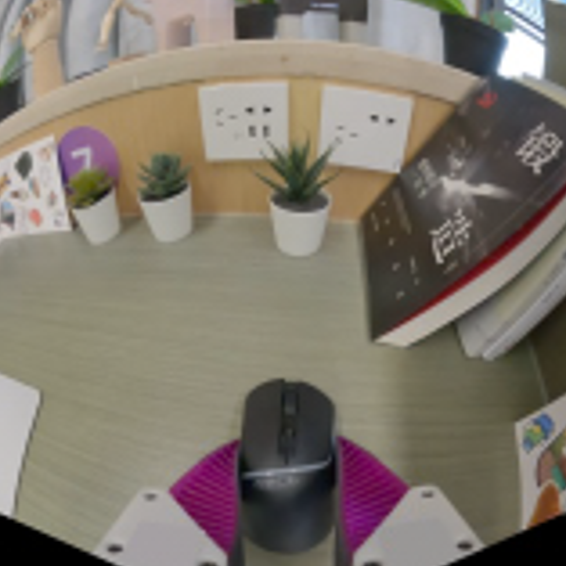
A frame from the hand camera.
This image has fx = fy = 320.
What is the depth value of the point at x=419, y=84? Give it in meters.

Its depth is about 0.233 meters.

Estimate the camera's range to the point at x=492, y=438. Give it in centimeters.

Estimated at 17.7 centimeters.

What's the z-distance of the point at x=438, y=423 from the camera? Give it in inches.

I'd estimate 7.5 inches.

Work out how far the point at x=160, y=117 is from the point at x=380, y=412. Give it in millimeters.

Estimated: 346 millimeters.

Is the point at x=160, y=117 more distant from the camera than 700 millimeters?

nope

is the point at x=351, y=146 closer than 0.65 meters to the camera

yep

